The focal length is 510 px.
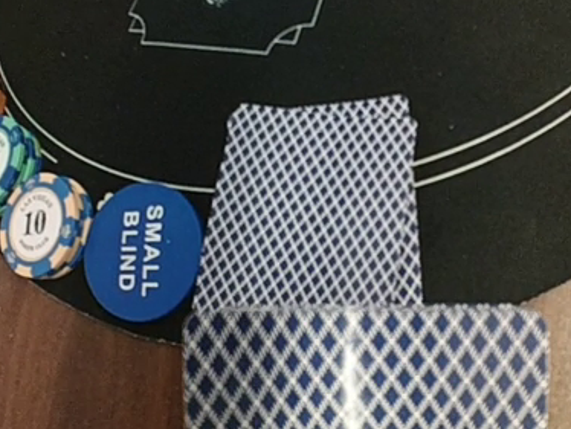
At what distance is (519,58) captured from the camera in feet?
0.511

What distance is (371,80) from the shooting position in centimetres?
16.8

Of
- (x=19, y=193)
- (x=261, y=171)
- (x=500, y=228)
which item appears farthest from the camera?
(x=19, y=193)

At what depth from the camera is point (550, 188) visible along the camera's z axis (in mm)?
143

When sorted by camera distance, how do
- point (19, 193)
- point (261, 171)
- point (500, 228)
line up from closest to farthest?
point (500, 228) → point (261, 171) → point (19, 193)

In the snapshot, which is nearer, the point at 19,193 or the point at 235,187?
the point at 235,187

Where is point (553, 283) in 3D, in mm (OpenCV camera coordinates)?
(78, 21, 136)

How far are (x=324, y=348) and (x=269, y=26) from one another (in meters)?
0.144

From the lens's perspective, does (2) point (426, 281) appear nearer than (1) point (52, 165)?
Yes

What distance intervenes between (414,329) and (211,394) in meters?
0.032

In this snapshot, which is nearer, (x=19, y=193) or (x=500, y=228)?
(x=500, y=228)

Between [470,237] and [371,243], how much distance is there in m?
0.030

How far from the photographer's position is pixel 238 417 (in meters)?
0.072

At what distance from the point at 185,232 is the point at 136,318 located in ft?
0.110

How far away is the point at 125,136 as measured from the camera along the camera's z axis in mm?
191

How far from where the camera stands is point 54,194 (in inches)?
7.14

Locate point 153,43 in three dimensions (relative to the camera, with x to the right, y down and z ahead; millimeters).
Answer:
(-56, -69, 200)

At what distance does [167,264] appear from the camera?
0.168 meters

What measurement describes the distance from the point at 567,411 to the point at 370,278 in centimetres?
7.2

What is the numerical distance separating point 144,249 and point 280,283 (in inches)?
1.96

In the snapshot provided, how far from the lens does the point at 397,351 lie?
0.239 feet

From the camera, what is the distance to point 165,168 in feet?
0.597

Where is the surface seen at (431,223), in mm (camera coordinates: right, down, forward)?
(44, 3, 151)
